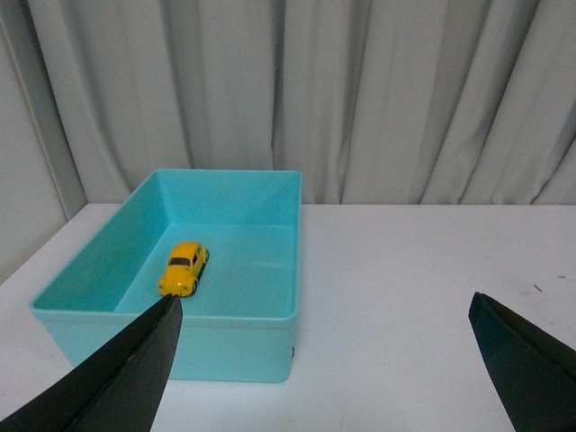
point column 353, row 345 depth (from camera) ... 405 millimetres.
farther from camera (point column 456, row 179 vs point column 557, row 82) ... Point column 456, row 179.
depth reading for point column 346, row 145 ... 608 millimetres.
depth of point column 259, row 148 ... 597 millimetres.
point column 543, row 83 depth estimate ... 532 millimetres.
viewer distance to point column 81, row 196 ... 636 millimetres.
